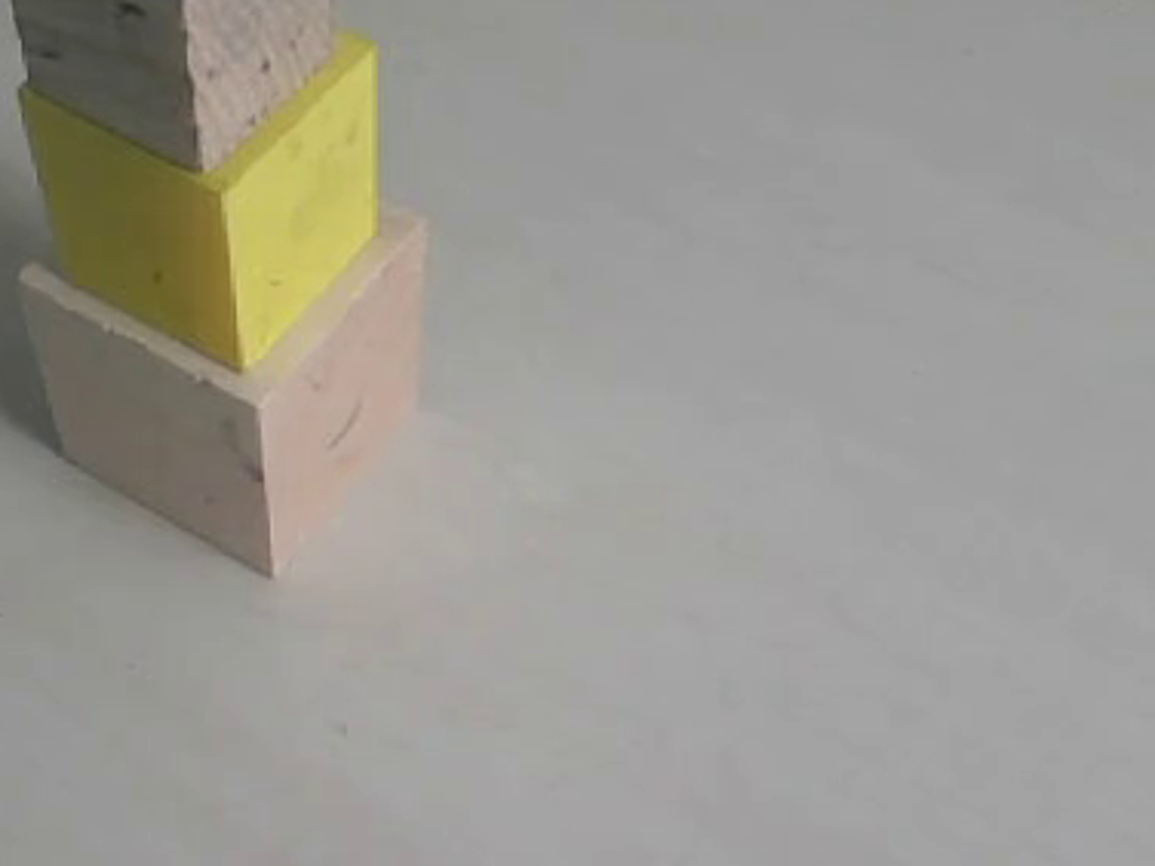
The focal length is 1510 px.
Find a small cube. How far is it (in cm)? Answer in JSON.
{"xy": [244, 456], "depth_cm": 39.8}
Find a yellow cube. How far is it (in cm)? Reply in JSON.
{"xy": [219, 256], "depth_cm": 34.8}
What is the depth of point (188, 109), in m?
0.317
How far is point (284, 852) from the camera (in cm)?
40.0
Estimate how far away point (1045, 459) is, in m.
0.467
